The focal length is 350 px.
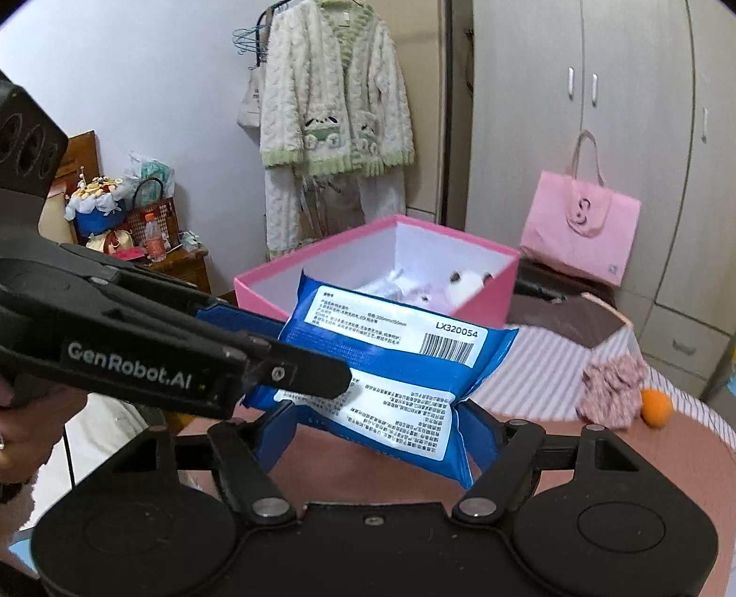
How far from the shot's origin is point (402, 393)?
0.464 feet

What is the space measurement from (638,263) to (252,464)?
1156 millimetres

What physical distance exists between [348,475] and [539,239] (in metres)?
0.861

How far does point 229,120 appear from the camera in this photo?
4.433 feet

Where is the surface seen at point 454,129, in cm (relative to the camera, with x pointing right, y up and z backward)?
(32.5, 65.5, -121.2)

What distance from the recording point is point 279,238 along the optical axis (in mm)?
1152

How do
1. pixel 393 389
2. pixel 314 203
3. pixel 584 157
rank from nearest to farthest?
pixel 393 389, pixel 584 157, pixel 314 203

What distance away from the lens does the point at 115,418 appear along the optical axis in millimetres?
599

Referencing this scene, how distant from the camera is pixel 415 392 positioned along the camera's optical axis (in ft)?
0.461

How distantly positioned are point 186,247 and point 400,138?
859 millimetres

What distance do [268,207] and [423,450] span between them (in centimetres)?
111.3

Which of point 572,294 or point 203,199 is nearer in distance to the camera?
point 572,294

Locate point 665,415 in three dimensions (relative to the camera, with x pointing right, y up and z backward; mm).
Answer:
(333, -122, -269)

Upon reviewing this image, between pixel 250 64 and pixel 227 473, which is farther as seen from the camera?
pixel 250 64

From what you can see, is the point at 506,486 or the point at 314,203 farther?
the point at 314,203

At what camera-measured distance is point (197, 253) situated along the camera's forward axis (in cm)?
114.2

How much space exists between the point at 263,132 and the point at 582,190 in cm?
94.3

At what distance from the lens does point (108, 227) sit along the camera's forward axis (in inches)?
39.00

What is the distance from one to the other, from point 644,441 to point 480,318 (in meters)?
0.247

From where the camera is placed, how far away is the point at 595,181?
837 millimetres

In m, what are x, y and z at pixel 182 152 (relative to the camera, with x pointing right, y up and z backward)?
(-0.792, 0.640, -1.262)

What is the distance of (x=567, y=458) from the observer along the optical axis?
0.076 m

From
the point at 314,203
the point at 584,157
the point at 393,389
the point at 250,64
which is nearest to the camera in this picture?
the point at 393,389
